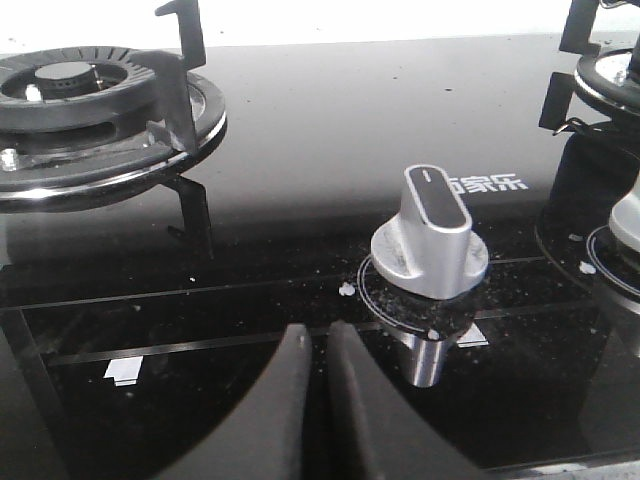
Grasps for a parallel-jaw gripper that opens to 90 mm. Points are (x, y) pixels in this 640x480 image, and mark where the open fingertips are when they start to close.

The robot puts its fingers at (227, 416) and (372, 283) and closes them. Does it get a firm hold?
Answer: No

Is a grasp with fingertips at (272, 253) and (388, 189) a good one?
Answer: No

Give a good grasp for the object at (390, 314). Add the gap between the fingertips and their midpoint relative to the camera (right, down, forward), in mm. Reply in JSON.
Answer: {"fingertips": [[345, 220], [523, 321]], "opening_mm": 82, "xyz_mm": [38, 16, 185]}

